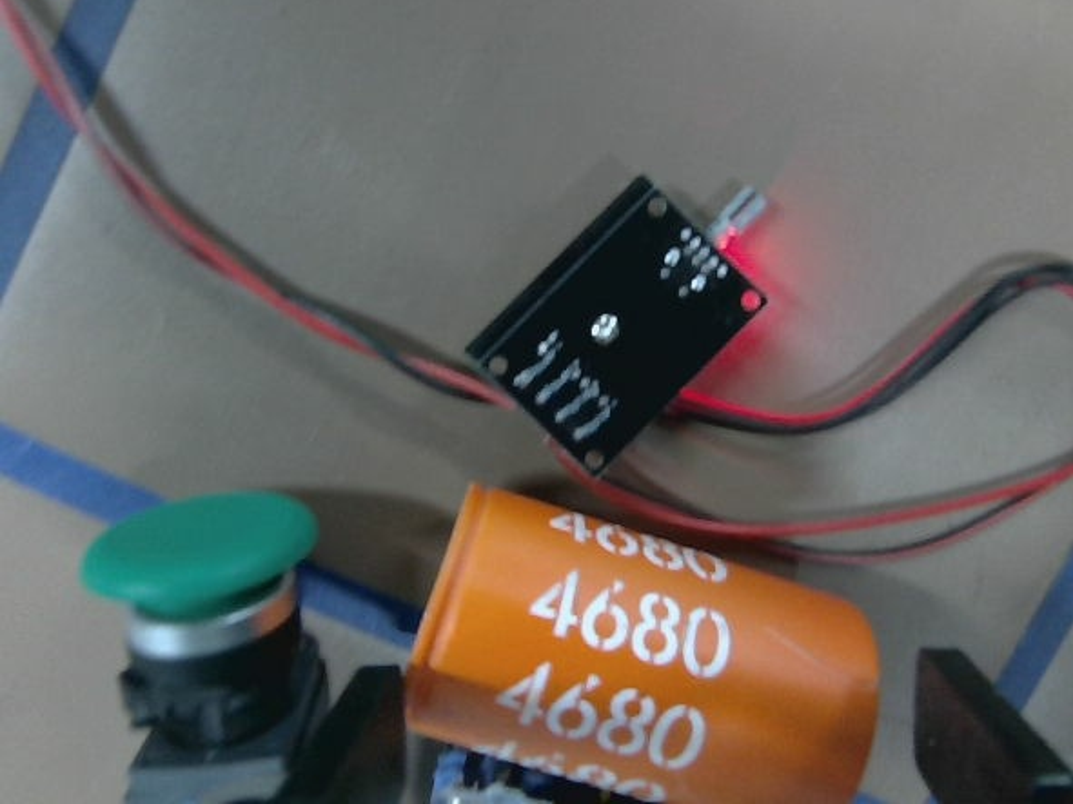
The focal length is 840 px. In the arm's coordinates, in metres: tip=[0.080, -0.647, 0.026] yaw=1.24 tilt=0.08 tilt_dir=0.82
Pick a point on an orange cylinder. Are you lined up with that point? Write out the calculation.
Orange cylinder: pixel (600, 654)
Spot straight below the gripper: (651, 672)
Gap right in the picture ≈ -0.012 m
Gap up in the picture ≈ 0.014 m
Picture right, in the arm's axes = (cos(yaw), sin(yaw)) = (cos(1.24), sin(1.24)) = (0.325, 0.946)
Picture up, in the arm's axes = (-sin(yaw), cos(yaw)) = (-0.946, 0.325)
Move = gap right × picture right + gap up × picture up = -0.012 × (0.325, 0.946) + 0.014 × (-0.946, 0.325) = (-0.017, -0.007) m
Target = tip + move = (0.080, -0.647) + (-0.017, -0.007) = (0.063, -0.654) m
Distance to move = √((-0.017)² + (-0.007)²) = 0.018 m
Lined up (within 0.02 m)? 0.018 < 0.02, so yes
